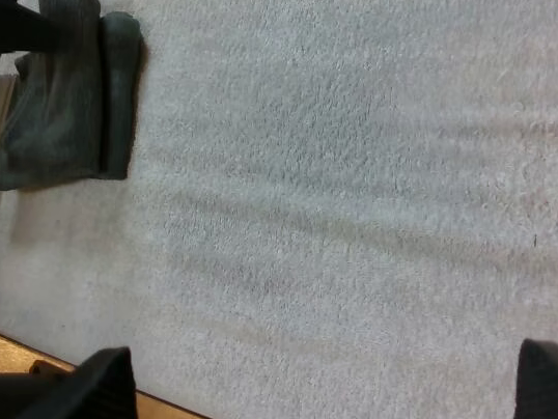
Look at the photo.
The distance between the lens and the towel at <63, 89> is 57 cm.
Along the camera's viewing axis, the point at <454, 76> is 39 cm out.
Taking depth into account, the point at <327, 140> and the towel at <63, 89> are 26 cm apart.
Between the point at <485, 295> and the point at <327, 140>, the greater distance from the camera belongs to the point at <327, 140>.
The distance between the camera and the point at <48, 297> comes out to 59 cm.
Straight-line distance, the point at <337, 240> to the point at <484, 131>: 11 cm.
